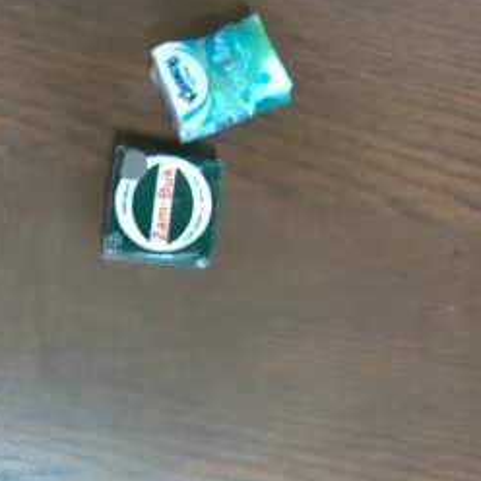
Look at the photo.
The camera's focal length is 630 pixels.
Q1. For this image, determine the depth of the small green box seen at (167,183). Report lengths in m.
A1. Depth: 0.363 meters.

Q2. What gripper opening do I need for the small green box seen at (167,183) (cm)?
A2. I'd estimate 6.1 centimeters.

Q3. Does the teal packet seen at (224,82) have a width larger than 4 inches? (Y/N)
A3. N

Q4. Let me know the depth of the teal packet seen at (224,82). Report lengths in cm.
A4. 35.9 centimeters or so.

